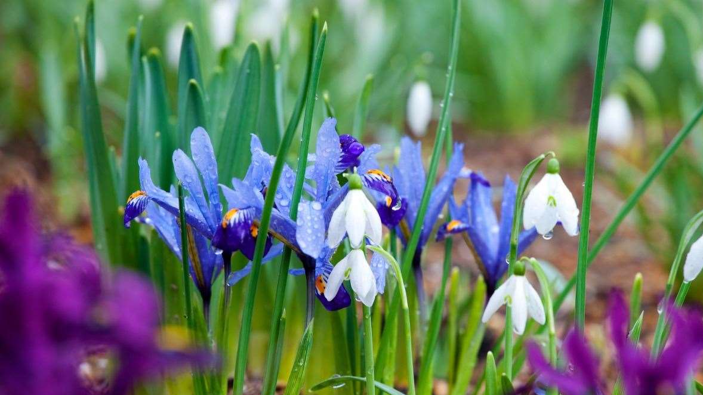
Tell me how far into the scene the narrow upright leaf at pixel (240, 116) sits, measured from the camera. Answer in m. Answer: 0.481 metres
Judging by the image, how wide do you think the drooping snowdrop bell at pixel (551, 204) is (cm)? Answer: 1.8 centimetres
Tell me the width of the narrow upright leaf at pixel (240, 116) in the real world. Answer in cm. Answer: 1.3 centimetres
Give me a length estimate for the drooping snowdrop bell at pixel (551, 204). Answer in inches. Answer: 1.0 inches
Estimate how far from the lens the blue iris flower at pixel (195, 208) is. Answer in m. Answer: 0.403 metres
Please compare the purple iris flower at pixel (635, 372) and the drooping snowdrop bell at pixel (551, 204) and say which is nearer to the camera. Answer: the purple iris flower
